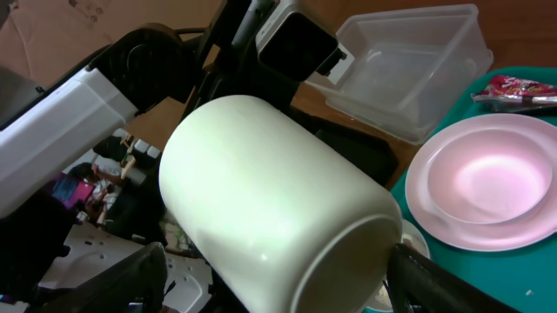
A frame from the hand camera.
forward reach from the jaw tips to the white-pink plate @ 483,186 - 23.1 centimetres
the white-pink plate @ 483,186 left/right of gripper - right
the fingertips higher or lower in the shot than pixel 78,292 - higher
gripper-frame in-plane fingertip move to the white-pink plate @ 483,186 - 25.6 centimetres to the right, 10.9 centimetres down
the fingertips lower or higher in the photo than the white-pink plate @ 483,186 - lower
